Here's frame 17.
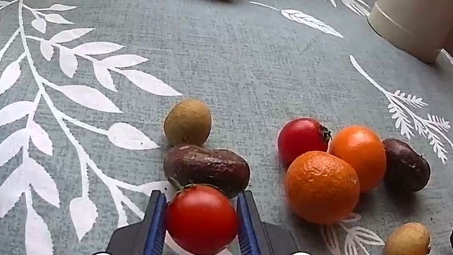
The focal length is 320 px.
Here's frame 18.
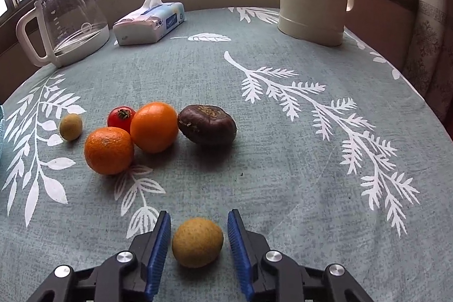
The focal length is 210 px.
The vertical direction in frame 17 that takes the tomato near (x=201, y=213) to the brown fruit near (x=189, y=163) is up.
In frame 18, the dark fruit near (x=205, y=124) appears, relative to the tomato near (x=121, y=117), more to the right.
